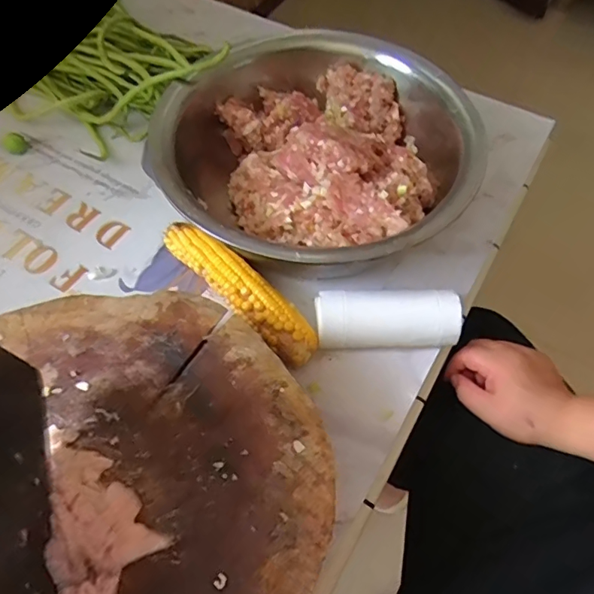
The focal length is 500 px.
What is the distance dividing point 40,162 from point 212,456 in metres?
0.440

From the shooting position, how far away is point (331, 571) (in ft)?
1.236

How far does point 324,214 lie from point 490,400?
0.722ft

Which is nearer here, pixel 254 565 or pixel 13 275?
pixel 254 565

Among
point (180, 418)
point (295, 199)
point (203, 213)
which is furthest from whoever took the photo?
point (295, 199)

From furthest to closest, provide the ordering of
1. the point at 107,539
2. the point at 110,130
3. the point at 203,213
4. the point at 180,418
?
1. the point at 110,130
2. the point at 203,213
3. the point at 180,418
4. the point at 107,539

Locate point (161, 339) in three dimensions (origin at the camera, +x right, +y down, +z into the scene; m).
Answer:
(-0.098, 0.031, 0.363)

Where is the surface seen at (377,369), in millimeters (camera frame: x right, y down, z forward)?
(71, 64, 444)

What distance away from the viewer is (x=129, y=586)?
28.3 cm

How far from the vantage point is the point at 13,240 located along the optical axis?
0.524 meters

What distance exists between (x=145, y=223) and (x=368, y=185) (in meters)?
0.242

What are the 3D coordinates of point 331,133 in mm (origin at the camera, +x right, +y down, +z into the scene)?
(31, -147, 452)

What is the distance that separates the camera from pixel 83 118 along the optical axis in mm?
604

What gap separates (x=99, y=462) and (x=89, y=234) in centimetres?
29.0

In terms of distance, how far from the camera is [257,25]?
75.7 cm

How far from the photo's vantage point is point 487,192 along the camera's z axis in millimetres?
551

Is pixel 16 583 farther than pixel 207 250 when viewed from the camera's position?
No

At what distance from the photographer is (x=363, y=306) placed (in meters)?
0.432

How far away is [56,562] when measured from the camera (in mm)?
272

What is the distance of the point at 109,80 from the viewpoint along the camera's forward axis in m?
0.614

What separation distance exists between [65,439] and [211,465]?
3.79 inches

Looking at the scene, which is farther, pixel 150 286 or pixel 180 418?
pixel 150 286

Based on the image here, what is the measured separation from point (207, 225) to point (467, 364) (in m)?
0.271
